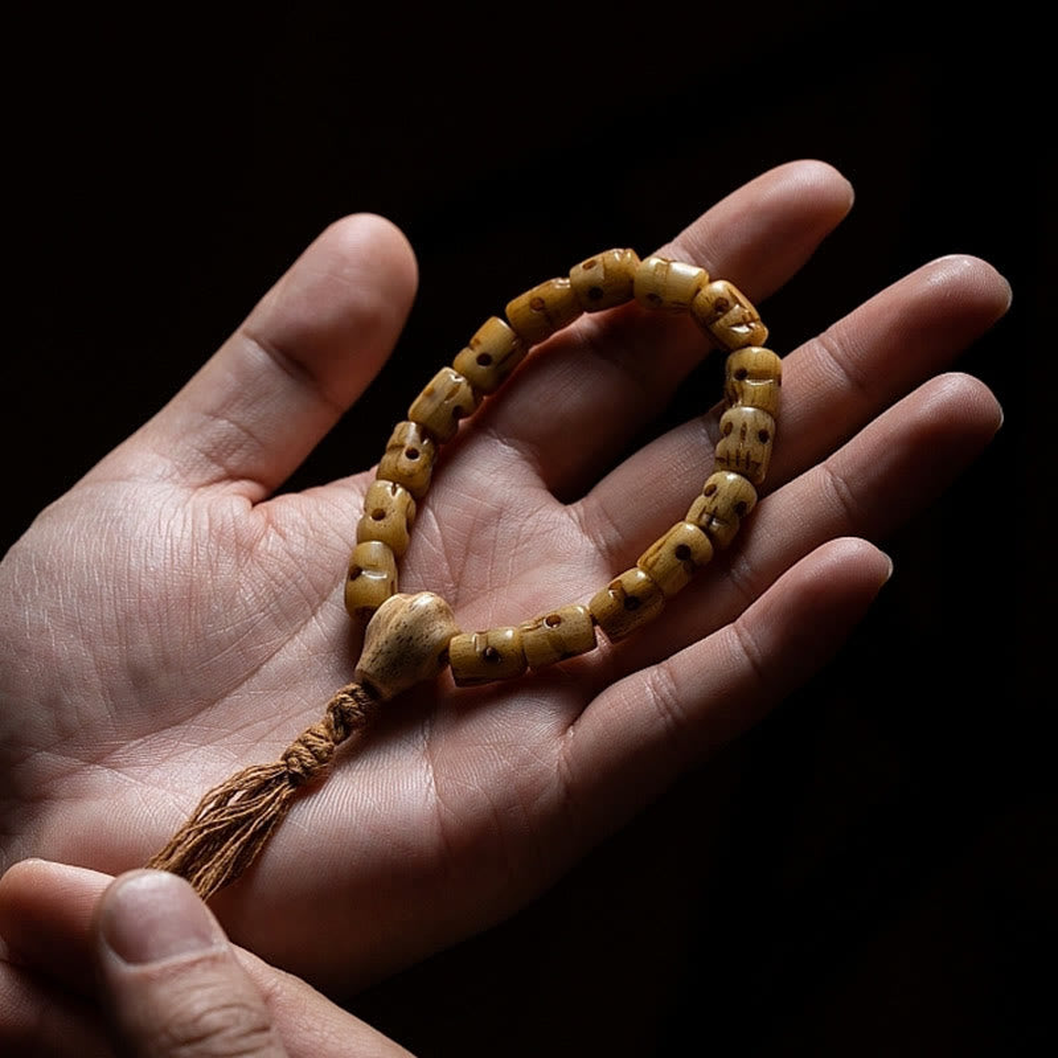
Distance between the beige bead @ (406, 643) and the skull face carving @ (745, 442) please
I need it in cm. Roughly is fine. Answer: 6 cm
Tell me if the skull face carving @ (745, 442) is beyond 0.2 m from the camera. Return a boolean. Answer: True
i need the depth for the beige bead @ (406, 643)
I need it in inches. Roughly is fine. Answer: 12 in
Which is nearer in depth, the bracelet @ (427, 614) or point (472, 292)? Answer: The bracelet @ (427, 614)
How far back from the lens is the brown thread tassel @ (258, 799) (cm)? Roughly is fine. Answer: 30 cm
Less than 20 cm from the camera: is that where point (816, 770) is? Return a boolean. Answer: False
